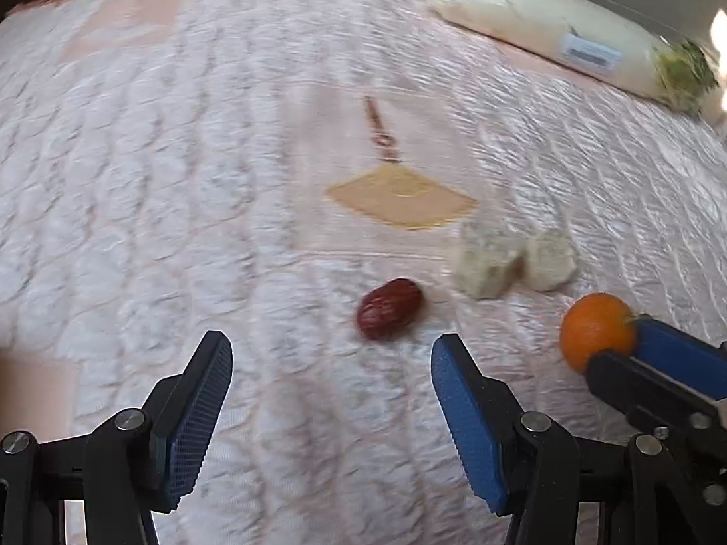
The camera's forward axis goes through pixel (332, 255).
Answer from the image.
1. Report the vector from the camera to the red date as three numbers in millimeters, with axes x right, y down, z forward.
23, 24, 151
